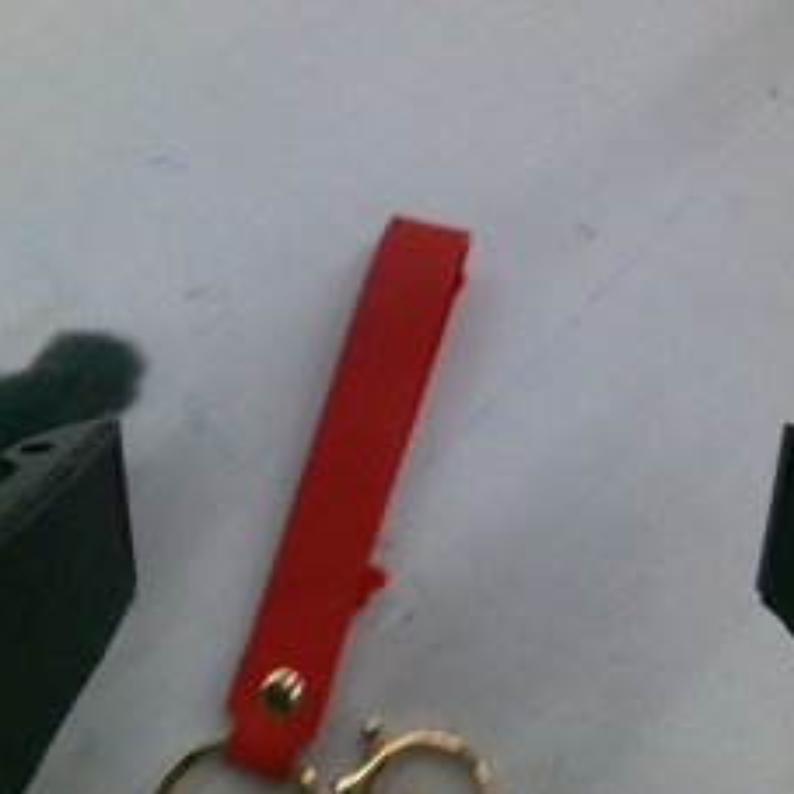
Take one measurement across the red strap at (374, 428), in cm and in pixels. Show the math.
Physical span ≈ 10.6 cm
Edge pixels: (261, 772), (441, 227)
Apparent span = √((441 − 261)² + (772 − 227)²) = 574 px
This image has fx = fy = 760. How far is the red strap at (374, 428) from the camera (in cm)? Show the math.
Depth = focal length × physical span / apparent span = 760 × 10.6 / 574 = 14.0 cm
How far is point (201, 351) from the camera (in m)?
0.158
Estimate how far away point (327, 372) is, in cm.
15.7
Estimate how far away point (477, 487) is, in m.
0.150
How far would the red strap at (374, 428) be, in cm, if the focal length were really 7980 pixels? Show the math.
Depth = focal length × physical span / apparent span = 7980 × 10.6 / 574 = 147.4 cm
